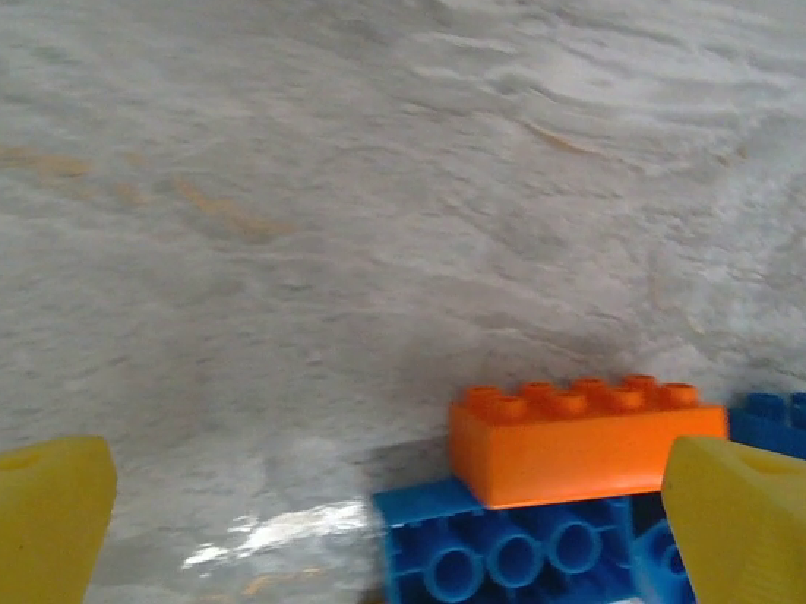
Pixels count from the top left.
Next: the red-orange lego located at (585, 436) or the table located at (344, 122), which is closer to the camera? the red-orange lego
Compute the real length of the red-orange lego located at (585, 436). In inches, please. approximately 2.8 inches
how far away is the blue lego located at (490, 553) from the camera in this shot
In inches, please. approximately 5.5 inches
